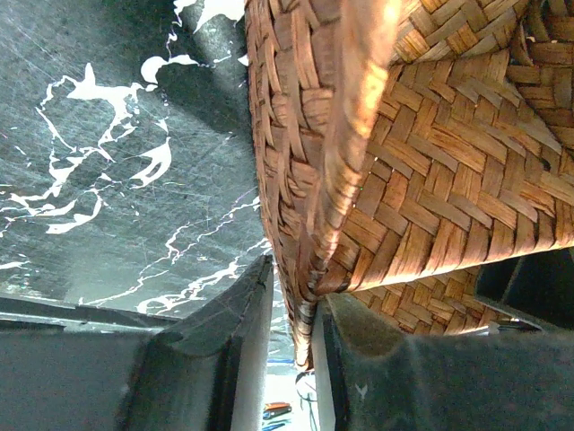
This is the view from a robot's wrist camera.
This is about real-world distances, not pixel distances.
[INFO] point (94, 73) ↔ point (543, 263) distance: 179mm
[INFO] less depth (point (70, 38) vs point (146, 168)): Point (70, 38)
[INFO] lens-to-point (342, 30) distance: 61mm
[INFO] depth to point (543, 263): 156mm
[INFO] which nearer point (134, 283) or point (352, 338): Point (352, 338)
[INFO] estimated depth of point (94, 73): 117mm
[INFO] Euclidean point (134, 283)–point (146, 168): 110mm
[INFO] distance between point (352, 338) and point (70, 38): 107mm
